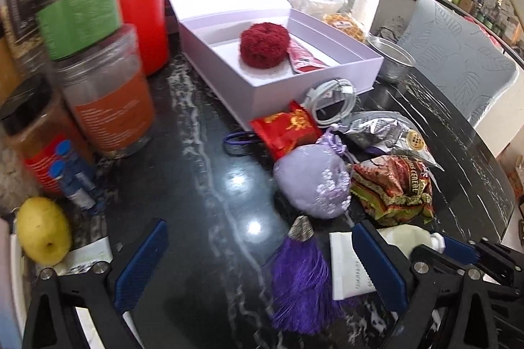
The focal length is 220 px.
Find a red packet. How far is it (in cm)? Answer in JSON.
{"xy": [302, 60], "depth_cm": 30.7}
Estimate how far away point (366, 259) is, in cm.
8.8
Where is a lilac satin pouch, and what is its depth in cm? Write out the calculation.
Pixel: (312, 176)
Edge pixels: (295, 149), (338, 216)
Apparent size = √((338 - 295)² + (216 - 149)²) = 80 px
True size ≈ 6.2 cm
Distance = focal length × true size / apparent size = 220 × 6.2 / 80 = 17.1 cm
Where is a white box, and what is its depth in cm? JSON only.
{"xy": [216, 7], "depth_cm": 30.7}
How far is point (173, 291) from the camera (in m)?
0.128
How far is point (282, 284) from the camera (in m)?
0.138
